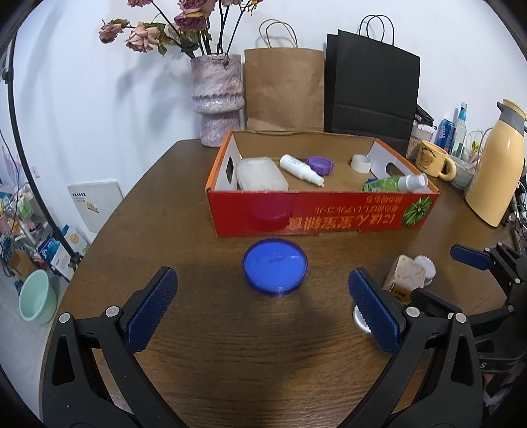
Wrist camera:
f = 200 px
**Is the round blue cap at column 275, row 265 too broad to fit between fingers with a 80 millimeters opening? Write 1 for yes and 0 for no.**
0

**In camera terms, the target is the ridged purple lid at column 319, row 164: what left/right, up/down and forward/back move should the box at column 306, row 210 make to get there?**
right by 59 millimeters / up by 87 millimeters / forward by 147 millimeters

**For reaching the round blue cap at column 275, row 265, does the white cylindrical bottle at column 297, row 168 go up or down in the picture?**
down

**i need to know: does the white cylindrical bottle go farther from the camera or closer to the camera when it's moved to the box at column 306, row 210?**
closer

